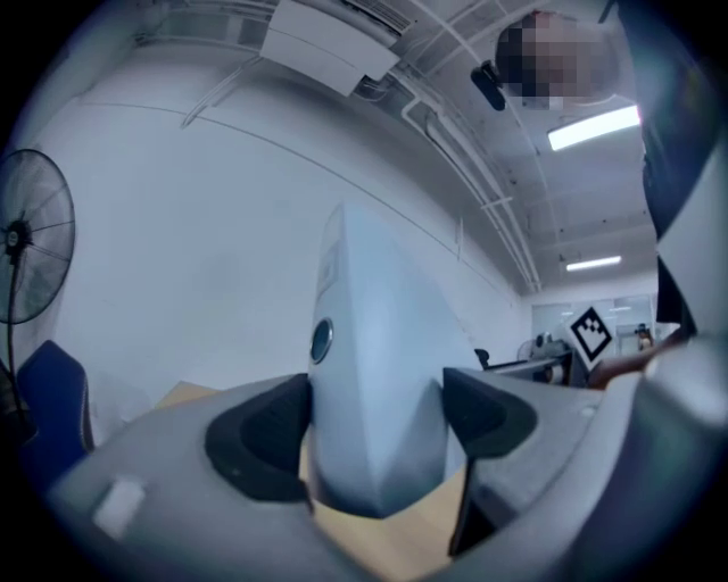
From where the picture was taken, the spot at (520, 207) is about 241.1 cm away.
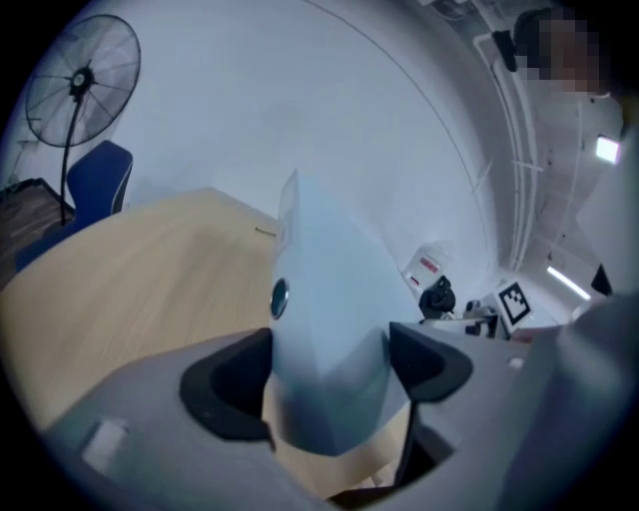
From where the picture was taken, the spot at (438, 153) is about 93.2 cm away.
